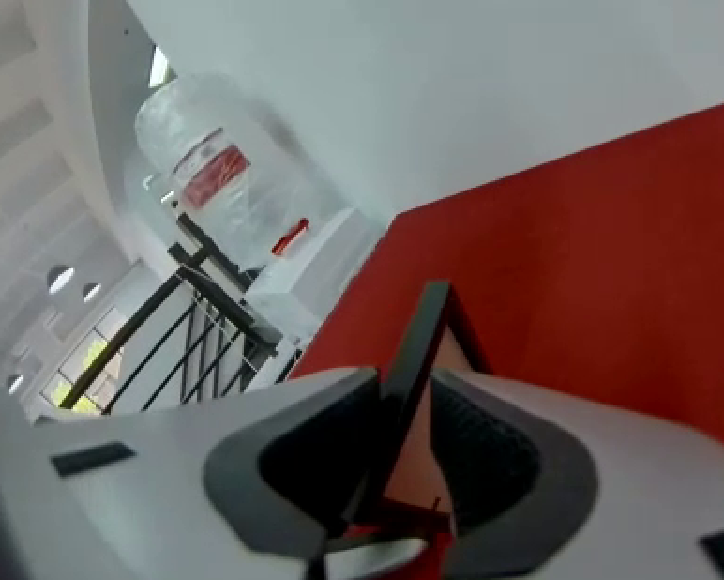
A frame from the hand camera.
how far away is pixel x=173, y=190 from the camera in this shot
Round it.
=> about 57 cm
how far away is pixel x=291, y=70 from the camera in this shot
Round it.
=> about 51 cm
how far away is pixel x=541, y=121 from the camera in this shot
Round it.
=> about 35 cm
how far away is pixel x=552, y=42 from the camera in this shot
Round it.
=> about 25 cm
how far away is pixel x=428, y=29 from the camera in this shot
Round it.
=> about 33 cm
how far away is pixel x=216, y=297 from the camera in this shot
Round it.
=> about 206 cm
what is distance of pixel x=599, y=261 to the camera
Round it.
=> about 24 cm
